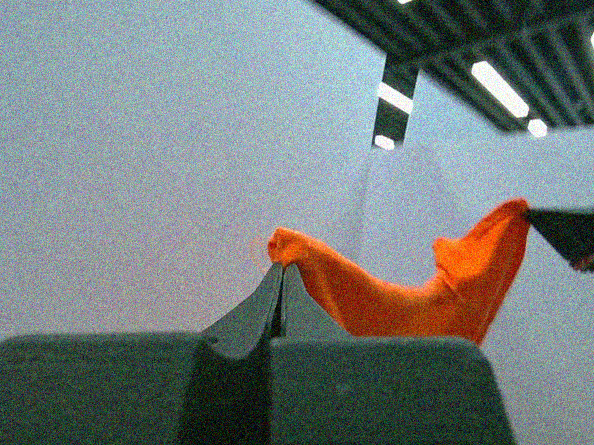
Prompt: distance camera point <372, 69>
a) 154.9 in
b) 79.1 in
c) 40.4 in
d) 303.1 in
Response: c)

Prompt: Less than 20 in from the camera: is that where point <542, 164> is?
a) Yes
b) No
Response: b)

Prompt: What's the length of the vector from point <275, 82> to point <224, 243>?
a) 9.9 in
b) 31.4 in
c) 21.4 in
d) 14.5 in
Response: d)

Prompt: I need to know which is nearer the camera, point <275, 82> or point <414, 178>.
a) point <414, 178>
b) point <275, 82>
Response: b)

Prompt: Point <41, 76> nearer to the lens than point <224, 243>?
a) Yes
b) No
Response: a)

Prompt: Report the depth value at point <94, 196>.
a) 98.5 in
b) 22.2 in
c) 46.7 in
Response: b)

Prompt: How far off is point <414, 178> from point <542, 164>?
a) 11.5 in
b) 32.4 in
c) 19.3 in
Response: a)

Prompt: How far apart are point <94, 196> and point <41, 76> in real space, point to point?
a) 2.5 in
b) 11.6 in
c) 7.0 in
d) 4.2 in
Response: c)

